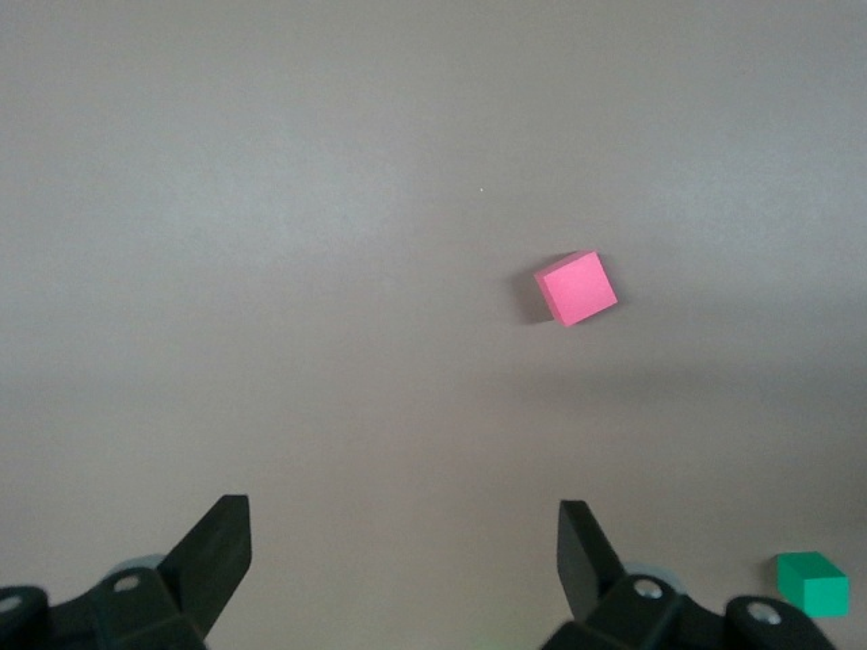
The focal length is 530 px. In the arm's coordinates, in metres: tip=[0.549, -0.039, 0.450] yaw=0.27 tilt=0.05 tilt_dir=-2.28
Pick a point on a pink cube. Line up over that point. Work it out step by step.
Pink cube: at (576, 287)
Spot straight below the gripper: (445, 338)
Gap right in the picture ~ 0.139 m
Gap up in the picture ~ 0.059 m
Picture right, in the arm's axes = (cos(yaw), sin(yaw)) = (cos(0.27), sin(0.27)) = (0.964, 0.267)
Picture up, in the arm's axes = (-sin(yaw), cos(yaw)) = (-0.267, 0.964)
Move = gap right * picture right + gap up * picture up = 0.139 * (0.964, 0.267) + 0.059 * (-0.267, 0.964) = (0.118, 0.094) m
Target = tip + move = (0.549, -0.039) + (0.118, 0.094) = (0.667, 0.055) m
Distance to move = sqrt(0.118**2 + 0.094**2) = 0.151 m
Lined up to begin with (within 0.02 m)? 0.151 >= 0.02, so no
